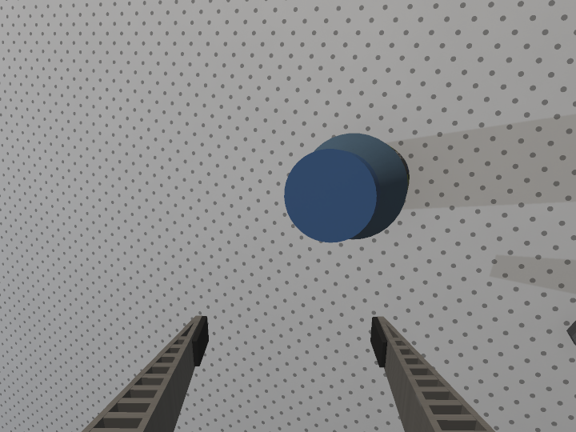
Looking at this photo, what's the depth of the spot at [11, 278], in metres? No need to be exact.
Somewhere near 0.39 m.
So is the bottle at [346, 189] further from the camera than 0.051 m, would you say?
Yes.
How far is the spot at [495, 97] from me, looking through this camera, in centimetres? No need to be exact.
It's roughly 22 cm from the lens.
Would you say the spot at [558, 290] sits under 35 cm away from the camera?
Yes.
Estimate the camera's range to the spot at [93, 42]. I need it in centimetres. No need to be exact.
Around 31 cm.
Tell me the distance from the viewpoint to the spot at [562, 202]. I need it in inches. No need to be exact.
Estimated at 8 in.
